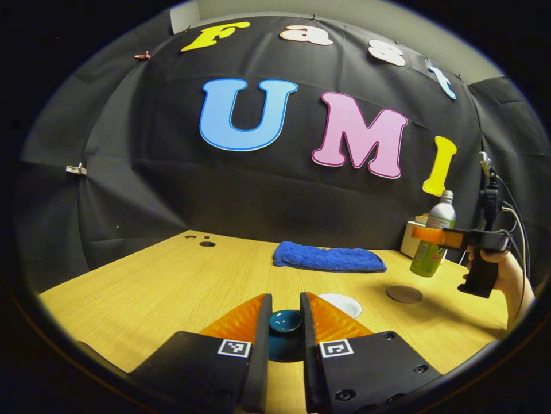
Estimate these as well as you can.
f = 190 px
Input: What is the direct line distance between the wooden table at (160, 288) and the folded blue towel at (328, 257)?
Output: 47.0 centimetres
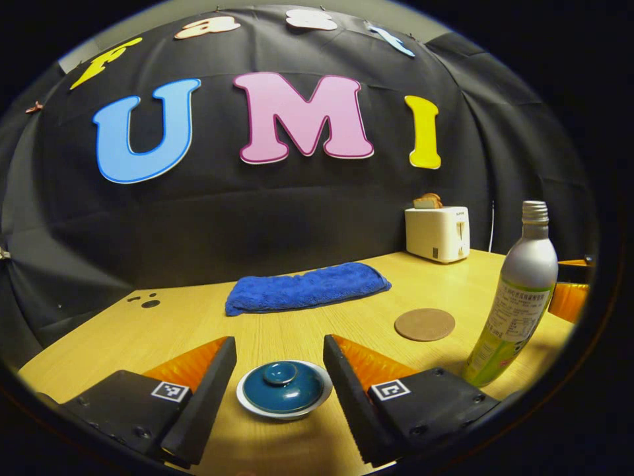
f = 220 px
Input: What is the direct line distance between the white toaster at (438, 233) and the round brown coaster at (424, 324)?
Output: 39.9 centimetres
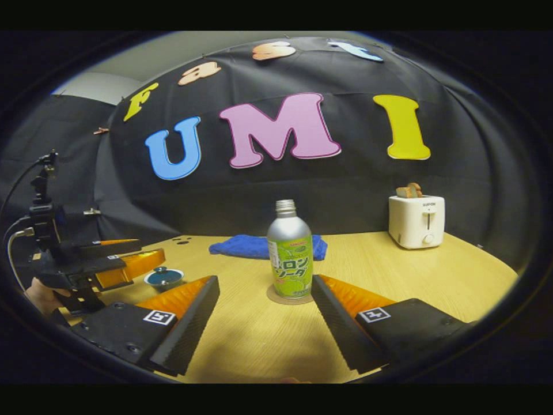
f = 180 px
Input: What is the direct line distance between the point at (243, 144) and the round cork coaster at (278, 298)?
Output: 51.4 centimetres
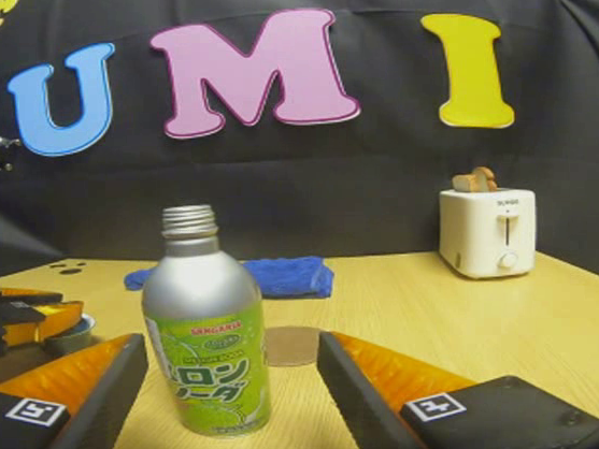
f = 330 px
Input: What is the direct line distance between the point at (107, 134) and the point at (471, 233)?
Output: 72.1 centimetres
